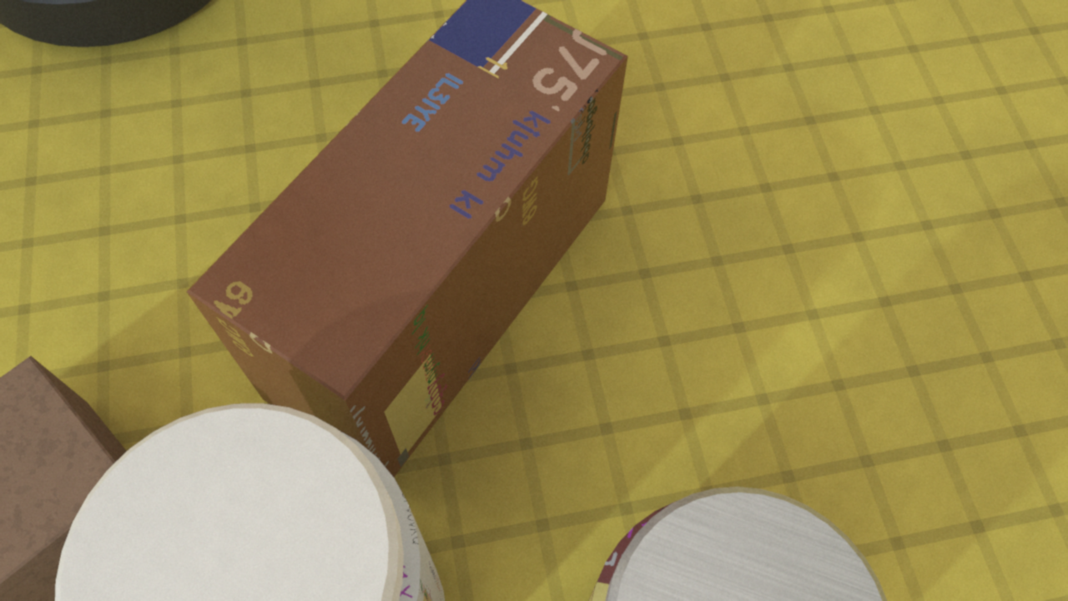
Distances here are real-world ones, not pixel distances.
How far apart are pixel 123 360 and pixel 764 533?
0.257 m

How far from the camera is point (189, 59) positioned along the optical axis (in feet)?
1.397

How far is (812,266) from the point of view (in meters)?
0.382

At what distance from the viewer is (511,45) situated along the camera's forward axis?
313 millimetres

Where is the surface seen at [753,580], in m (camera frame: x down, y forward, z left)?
(0.067, 0.218, -0.052)

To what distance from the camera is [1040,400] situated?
0.357m

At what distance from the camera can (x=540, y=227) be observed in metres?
0.331

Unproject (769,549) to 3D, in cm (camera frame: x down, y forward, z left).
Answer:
(6.0, 22.1, -5.7)

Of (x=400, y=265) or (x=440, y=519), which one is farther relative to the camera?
(x=440, y=519)

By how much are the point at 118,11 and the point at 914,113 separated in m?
0.361

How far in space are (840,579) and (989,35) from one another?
32.8 centimetres

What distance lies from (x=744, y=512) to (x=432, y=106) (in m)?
0.162

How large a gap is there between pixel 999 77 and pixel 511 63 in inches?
10.08

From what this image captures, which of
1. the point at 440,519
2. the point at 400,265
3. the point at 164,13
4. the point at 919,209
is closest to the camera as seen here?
the point at 400,265

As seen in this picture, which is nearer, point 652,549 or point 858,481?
point 652,549

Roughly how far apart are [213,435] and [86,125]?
0.249 meters

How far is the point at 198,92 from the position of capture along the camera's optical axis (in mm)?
418

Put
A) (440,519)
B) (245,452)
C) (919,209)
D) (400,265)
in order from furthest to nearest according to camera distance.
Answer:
(919,209)
(440,519)
(400,265)
(245,452)

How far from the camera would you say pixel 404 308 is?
268 mm

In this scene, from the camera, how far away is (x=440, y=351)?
12.08 inches

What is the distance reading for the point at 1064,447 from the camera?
349 millimetres

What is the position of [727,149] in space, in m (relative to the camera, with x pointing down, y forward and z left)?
(-0.067, 0.408, -0.086)
